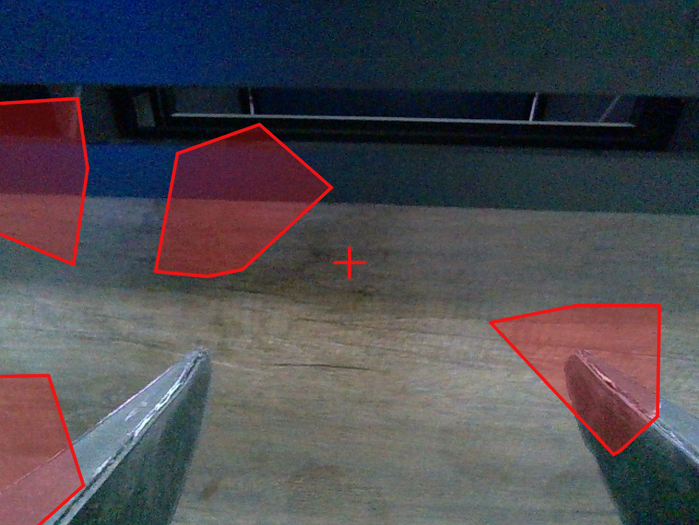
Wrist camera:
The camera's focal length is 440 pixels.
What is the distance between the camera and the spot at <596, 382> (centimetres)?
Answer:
8.9
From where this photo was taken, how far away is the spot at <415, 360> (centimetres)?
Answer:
26.7
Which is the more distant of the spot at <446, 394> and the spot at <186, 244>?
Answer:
spot at <446, 394>
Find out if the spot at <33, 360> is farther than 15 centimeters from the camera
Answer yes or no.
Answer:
Yes.
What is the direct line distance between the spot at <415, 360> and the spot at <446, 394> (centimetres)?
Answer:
3.5
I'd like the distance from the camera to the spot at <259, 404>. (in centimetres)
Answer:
29.2
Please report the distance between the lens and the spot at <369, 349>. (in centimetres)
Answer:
26.5
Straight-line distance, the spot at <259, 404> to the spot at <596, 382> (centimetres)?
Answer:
24.2
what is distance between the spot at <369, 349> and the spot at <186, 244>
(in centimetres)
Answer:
12.3
